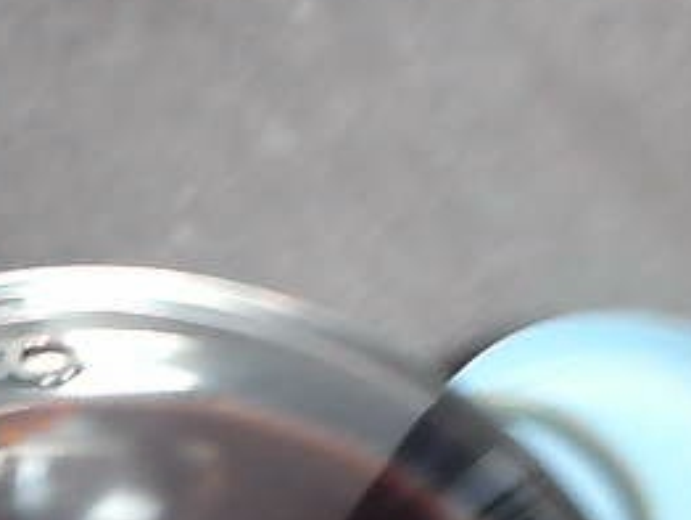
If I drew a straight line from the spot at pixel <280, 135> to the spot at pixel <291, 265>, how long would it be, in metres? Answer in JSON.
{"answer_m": 0.07}
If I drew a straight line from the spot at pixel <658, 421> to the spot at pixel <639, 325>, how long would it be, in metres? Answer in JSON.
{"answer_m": 0.04}
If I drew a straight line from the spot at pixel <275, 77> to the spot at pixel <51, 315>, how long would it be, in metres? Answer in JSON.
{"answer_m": 0.30}
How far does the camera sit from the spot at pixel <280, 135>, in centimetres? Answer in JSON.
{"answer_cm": 54}
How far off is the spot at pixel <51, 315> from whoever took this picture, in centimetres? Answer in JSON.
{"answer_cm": 28}
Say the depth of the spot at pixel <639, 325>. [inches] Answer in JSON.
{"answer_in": 19}
